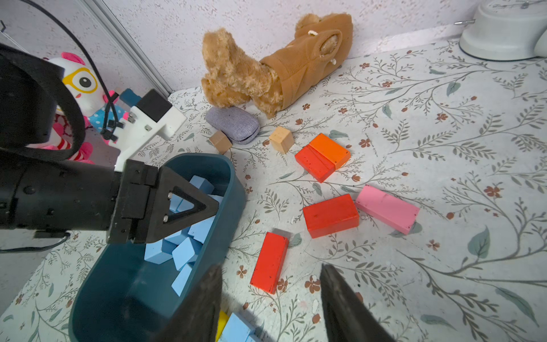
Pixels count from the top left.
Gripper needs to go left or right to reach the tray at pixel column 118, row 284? left
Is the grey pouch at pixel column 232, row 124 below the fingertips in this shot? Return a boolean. false
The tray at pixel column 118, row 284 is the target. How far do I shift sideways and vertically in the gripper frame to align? left by 22.4 cm, down by 17.9 cm
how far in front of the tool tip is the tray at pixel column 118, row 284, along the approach approx. 11.4 cm
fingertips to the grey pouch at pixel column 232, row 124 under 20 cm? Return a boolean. false
